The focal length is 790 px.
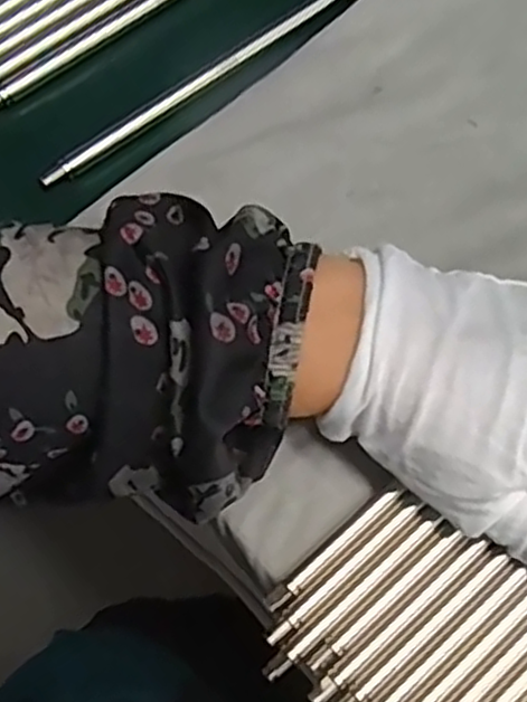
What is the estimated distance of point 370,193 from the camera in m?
0.314

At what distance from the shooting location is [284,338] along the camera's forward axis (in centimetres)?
22.7

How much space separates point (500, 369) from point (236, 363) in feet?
0.268

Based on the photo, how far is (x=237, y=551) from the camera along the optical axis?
274mm

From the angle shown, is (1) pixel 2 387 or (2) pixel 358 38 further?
(2) pixel 358 38

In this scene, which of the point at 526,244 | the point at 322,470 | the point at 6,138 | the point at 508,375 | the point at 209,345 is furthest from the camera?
the point at 6,138

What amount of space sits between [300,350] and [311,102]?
140mm

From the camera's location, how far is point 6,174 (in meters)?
0.339

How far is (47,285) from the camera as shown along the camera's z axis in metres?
0.223

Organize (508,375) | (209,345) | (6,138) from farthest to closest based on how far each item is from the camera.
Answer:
1. (6,138)
2. (508,375)
3. (209,345)

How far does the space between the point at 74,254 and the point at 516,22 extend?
0.724 ft

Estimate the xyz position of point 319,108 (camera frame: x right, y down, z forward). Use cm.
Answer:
(2.3, -9.7, 32.5)

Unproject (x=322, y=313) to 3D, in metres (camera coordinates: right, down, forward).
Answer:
(0.017, -0.011, 0.230)

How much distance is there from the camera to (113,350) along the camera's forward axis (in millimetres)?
223

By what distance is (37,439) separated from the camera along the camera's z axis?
0.776 ft

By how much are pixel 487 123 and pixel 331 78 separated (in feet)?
0.215

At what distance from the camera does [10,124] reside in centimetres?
33.6

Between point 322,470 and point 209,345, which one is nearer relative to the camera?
point 209,345

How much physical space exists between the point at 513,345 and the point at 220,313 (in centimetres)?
9.4

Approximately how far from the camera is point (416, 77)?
1.085ft

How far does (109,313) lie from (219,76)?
0.489 feet

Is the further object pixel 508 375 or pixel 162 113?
pixel 162 113

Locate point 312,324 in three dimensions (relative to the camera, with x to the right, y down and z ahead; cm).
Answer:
(1.4, -0.7, 22.9)
